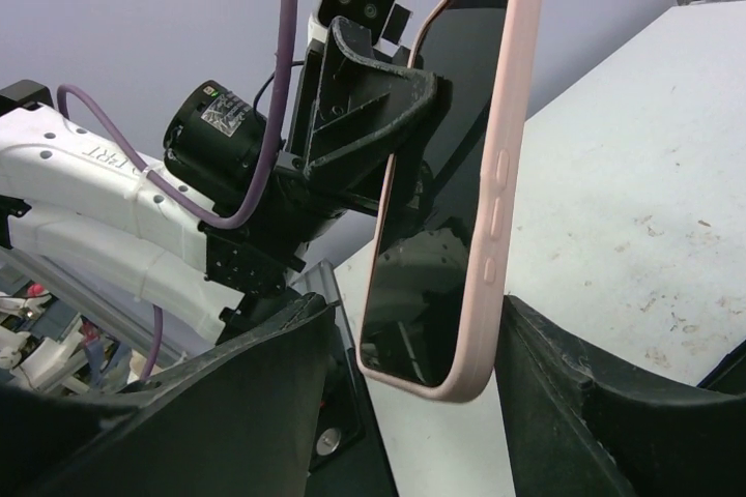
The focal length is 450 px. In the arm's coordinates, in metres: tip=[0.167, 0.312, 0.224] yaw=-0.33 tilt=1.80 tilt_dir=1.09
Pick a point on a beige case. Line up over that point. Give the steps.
Beige case: at (465, 382)
Going straight down, the gripper lands at: (409, 302)
Error right in the picture ~ 0.015 m
Error up in the picture ~ -0.037 m
Picture right, in the arm's axes = (cos(yaw), sin(yaw)) = (cos(-0.33), sin(-0.33)) = (0.946, -0.324)
Picture up, in the arm's axes = (-sin(yaw), cos(yaw)) = (0.324, 0.946)
Move = error right * picture right + error up * picture up = 0.015 * (0.946, -0.324) + (-0.037) * (0.324, 0.946) = (0.002, -0.040) m
Target = tip + move = (0.167, 0.312) + (0.002, -0.040) = (0.169, 0.272) m
Distance to move = sqrt(0.002**2 + (-0.040)**2) = 0.040 m
Lined up before moving (within 0.02 m)? 0.040 >= 0.02, so no
